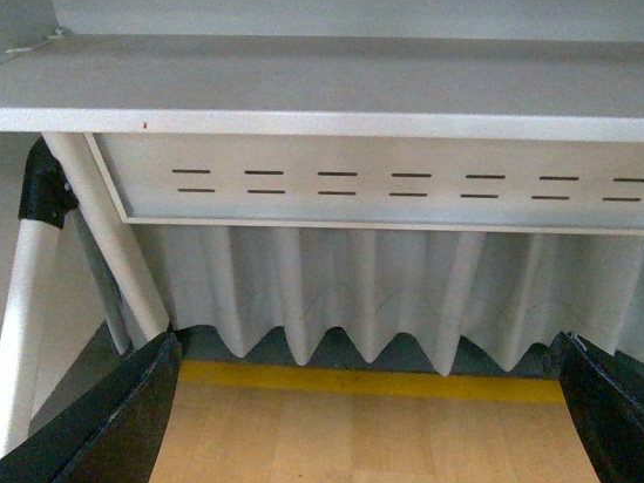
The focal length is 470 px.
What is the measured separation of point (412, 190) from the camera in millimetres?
577

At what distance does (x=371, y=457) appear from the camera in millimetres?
701

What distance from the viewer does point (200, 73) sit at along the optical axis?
1.487ft

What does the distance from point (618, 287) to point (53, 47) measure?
772 millimetres

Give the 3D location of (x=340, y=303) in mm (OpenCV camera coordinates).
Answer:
(31, 102, 782)

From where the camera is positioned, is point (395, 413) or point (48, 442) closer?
point (48, 442)

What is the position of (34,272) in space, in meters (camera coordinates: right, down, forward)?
(-0.328, 0.035, 0.527)

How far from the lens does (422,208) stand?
585 millimetres

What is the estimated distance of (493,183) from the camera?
0.561 metres

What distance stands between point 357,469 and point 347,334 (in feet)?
0.706

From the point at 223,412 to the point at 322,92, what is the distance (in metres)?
0.567

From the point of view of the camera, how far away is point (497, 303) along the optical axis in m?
0.760

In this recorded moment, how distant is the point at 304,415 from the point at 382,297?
231 millimetres

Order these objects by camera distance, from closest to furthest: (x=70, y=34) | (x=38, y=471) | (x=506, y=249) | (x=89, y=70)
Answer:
(x=38, y=471) < (x=89, y=70) < (x=70, y=34) < (x=506, y=249)

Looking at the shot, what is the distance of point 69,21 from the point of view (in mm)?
515

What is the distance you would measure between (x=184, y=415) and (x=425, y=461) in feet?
1.262

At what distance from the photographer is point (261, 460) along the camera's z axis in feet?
2.283

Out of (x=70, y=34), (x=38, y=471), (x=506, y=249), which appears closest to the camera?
(x=38, y=471)

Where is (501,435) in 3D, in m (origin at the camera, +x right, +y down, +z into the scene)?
(0.281, 0.305, 0.734)

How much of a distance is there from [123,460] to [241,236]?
0.629m

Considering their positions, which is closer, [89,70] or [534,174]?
[89,70]

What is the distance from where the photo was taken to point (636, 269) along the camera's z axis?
652mm
